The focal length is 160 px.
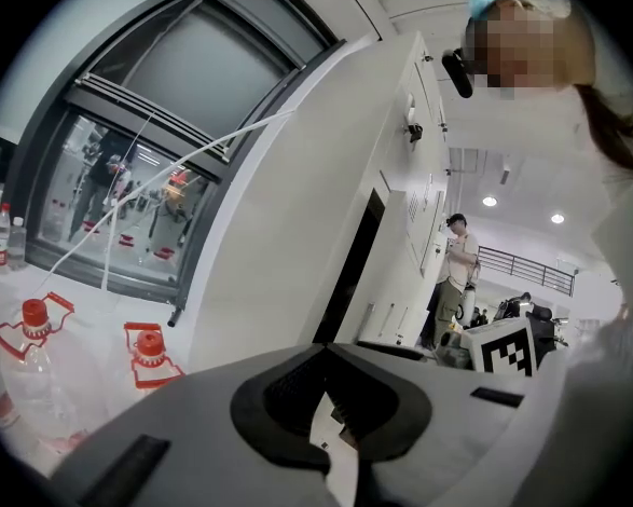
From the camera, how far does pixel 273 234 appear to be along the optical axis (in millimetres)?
276

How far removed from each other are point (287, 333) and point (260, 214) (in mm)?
253

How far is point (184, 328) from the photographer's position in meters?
0.519

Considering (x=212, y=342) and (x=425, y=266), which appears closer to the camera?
(x=212, y=342)

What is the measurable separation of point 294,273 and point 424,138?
1.652 ft

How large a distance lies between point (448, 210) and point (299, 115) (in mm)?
7273

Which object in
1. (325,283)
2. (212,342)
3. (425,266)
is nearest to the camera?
(325,283)

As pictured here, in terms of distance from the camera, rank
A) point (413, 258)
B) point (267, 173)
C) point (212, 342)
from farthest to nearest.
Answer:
point (413, 258) > point (267, 173) > point (212, 342)

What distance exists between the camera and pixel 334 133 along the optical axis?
269mm

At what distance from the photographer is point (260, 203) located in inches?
14.12

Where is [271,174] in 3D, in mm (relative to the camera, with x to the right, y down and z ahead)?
(-114, -200, 384)

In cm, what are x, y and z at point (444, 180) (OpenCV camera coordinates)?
(73.4, -43.0, 74.9)

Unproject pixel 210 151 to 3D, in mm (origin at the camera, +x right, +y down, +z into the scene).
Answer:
(-460, -445, 580)

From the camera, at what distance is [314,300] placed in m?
0.180

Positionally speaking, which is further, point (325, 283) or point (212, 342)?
point (212, 342)

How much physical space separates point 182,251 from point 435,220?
123.8 centimetres

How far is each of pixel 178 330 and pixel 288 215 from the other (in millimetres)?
642

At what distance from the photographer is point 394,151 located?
235mm

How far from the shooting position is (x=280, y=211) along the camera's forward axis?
285 mm

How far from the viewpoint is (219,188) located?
2.139 feet

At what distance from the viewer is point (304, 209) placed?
0.242 meters

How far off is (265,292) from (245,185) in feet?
1.531

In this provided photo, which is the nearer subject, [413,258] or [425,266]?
[413,258]
